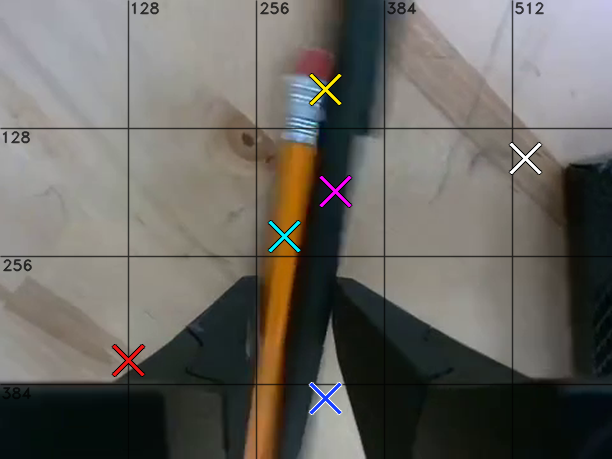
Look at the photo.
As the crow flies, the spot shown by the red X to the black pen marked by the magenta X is 66 mm.
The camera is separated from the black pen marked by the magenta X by 96 mm.
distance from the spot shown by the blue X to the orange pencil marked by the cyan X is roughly 48 mm
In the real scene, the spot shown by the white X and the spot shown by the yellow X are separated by 52 mm, point to point.
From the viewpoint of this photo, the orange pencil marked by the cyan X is 96 mm away.
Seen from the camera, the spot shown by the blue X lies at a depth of 113 mm.
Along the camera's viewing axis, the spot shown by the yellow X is 91 mm out.
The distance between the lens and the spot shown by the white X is 105 mm.
